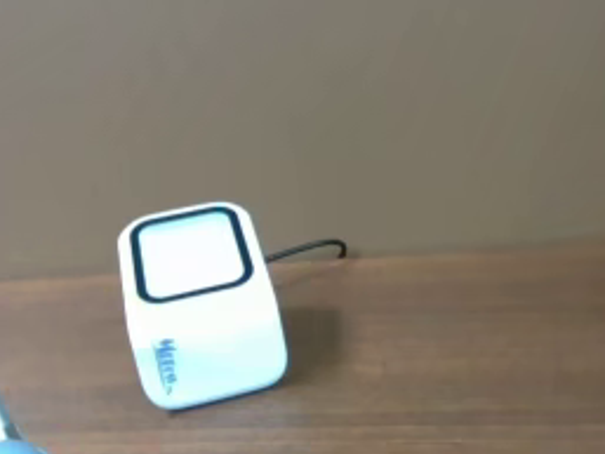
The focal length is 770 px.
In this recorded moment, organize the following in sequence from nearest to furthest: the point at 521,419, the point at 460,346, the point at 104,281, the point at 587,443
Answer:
1. the point at 587,443
2. the point at 521,419
3. the point at 460,346
4. the point at 104,281

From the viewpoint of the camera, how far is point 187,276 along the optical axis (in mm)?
484

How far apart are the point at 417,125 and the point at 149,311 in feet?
0.841

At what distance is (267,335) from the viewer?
0.465 metres

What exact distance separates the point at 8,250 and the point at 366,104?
1.159ft

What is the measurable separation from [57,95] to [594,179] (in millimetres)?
433

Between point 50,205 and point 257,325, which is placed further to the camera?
point 50,205

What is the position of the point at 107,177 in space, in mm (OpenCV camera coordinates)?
(-162, -40, 665)

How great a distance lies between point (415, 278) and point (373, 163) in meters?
0.099

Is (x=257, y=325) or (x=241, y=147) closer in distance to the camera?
(x=257, y=325)

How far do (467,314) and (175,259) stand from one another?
0.201 meters

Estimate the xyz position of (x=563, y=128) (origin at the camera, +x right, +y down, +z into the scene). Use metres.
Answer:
(0.200, -0.075, 0.572)

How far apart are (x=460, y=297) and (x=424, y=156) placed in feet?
0.398

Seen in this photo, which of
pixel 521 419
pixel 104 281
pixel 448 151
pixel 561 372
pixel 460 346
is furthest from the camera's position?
pixel 104 281

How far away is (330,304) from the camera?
1.879 ft

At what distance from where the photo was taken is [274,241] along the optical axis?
2.162 feet

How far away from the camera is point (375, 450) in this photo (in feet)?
1.318

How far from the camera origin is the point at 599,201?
58.8 cm

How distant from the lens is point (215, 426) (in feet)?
1.473

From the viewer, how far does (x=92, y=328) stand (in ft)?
1.968

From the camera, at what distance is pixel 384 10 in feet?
1.853

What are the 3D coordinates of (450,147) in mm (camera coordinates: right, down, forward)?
(117, -62, 595)
